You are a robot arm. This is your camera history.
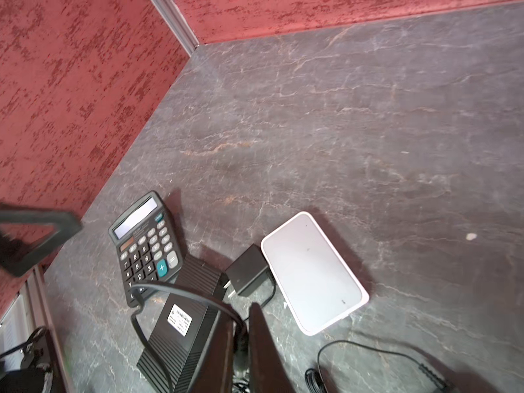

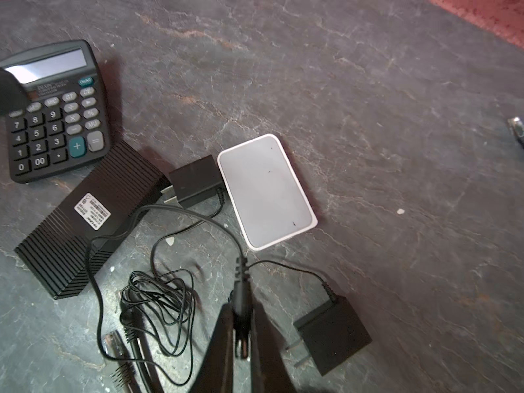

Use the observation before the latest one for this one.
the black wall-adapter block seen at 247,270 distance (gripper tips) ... 170 millimeters
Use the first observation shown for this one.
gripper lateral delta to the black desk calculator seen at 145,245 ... 150 millimeters left
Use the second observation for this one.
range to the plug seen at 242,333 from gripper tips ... 13 millimeters
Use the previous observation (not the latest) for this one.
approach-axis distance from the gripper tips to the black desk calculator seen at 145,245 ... 230 millimeters
